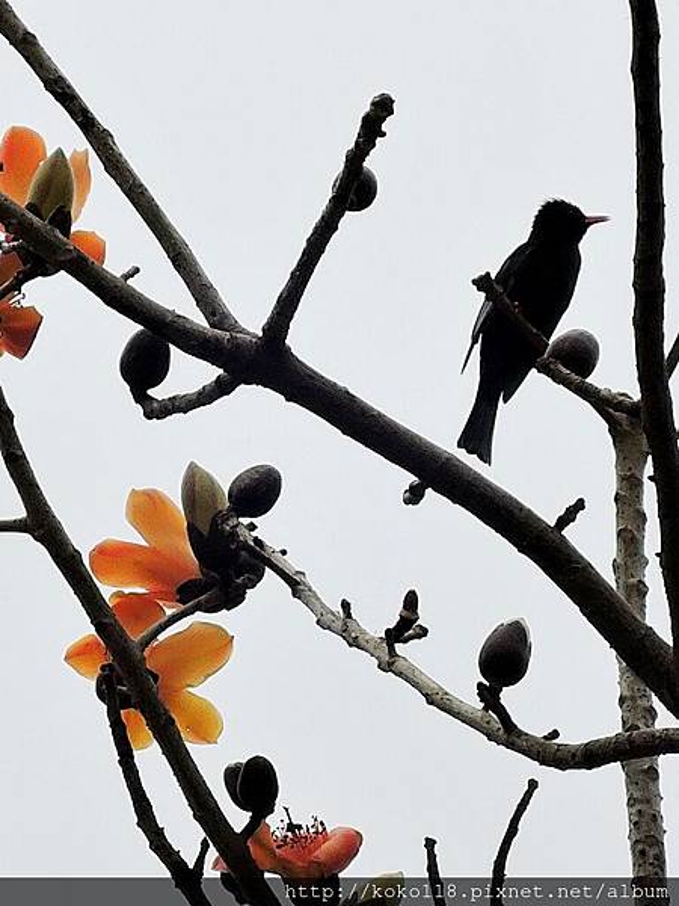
The orange kapok flower at [168, 665] measures 0.12 m across.
A ruler laid along the thin twig at [328, 221] would read about 0.19 m.
The Euclidean distance from the orange kapok flower at [168, 665] to the thin twig at [328, 221] measures 0.37 m.
